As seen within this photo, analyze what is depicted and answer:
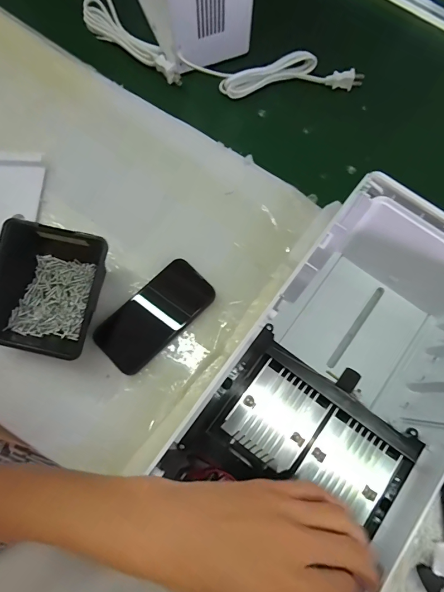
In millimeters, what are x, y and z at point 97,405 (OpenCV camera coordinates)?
(-148, 132, 418)

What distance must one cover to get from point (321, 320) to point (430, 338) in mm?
136

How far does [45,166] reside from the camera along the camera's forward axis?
508 mm

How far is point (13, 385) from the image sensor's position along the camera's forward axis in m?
0.44

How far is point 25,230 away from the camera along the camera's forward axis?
0.42 m

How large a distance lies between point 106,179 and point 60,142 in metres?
0.09

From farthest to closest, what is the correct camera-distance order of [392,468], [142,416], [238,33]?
[238,33] > [142,416] > [392,468]

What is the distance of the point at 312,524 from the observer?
0.704 ft

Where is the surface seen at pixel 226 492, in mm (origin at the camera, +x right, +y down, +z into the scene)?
(3, 132, 230)

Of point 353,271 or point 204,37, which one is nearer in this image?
point 353,271

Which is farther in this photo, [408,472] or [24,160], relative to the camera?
[24,160]

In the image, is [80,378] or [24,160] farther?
[24,160]

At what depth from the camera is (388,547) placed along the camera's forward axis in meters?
0.28

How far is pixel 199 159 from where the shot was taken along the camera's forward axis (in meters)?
0.50

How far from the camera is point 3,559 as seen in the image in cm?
30.2

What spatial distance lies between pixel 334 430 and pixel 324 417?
1.4 centimetres

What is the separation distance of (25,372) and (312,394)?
34.8cm

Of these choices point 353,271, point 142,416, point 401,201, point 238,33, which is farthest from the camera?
point 238,33

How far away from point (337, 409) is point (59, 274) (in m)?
0.37

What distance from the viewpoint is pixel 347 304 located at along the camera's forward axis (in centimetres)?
44.9

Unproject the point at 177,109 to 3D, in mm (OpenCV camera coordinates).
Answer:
(-77, -328, 641)

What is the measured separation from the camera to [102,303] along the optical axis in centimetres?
44.9

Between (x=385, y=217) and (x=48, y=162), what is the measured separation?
1.472 ft
